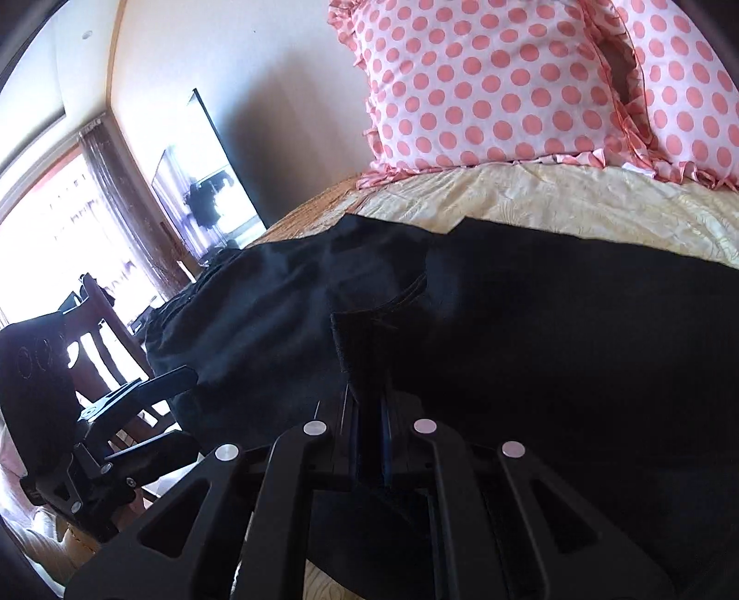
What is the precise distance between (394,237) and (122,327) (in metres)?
0.642

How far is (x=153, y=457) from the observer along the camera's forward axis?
0.278ft

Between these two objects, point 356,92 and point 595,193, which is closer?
point 595,193

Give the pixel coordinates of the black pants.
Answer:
(554, 323)

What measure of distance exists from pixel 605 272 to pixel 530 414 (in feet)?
0.321

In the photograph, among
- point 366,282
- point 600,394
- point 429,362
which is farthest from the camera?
point 366,282

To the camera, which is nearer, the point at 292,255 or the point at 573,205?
the point at 573,205

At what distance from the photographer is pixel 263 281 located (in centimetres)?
28.5

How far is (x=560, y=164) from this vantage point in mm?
272

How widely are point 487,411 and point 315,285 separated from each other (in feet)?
0.550

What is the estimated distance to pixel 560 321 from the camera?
0.114 m

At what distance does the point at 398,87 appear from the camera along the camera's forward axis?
1.209ft

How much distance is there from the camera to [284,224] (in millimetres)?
527

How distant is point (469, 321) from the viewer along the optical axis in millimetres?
134

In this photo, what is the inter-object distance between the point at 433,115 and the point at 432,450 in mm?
437

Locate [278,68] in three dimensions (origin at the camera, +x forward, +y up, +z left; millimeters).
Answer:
(571, 651, 248)

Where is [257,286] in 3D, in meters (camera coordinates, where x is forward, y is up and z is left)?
(0.281, 0.016, 0.114)

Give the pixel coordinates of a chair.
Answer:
(91,314)

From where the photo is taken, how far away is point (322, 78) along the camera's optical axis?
1.773ft
